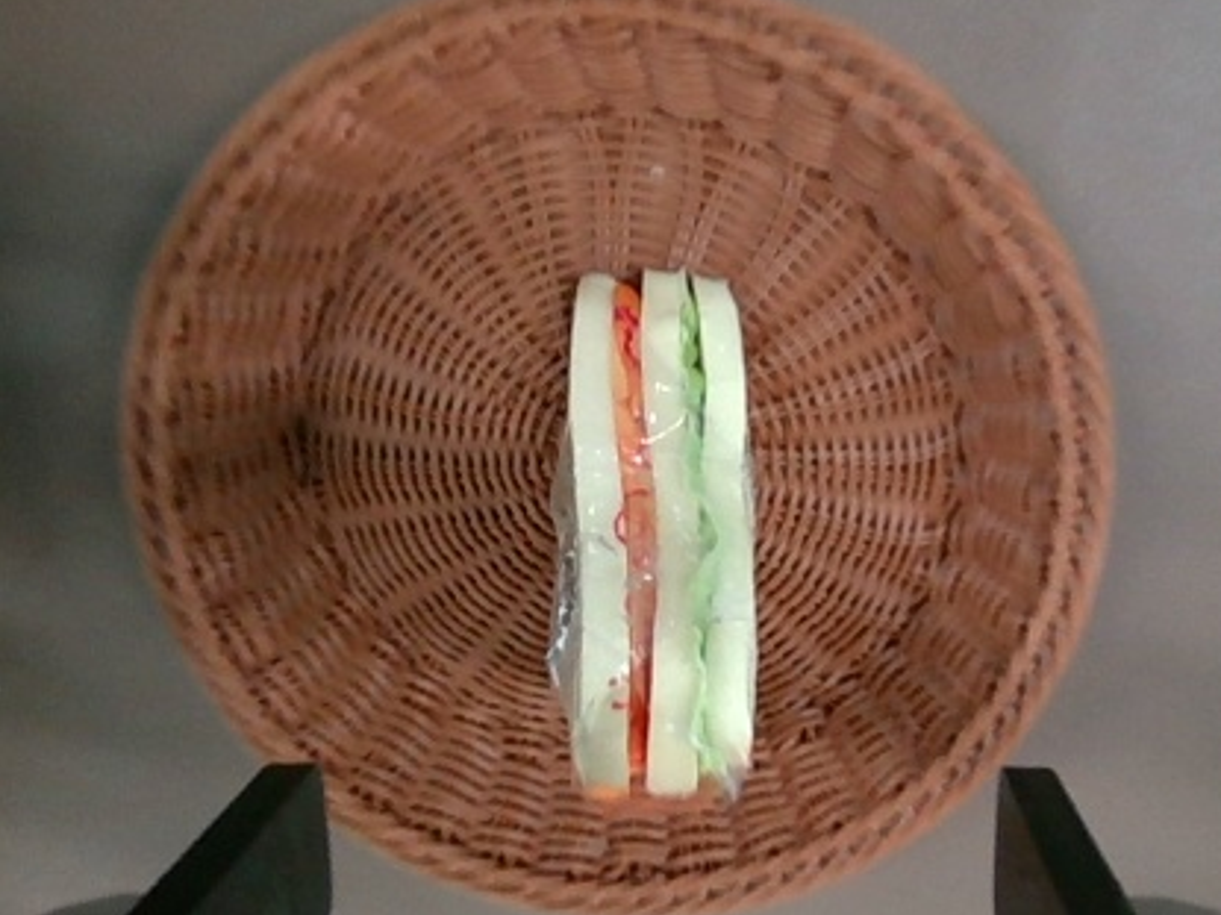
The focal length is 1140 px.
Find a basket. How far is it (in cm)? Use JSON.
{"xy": [339, 404], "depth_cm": 37.4}
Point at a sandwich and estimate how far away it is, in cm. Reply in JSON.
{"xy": [657, 536], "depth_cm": 30.1}
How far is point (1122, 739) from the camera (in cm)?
41.1
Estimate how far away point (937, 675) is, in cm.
36.9
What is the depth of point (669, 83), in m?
0.333
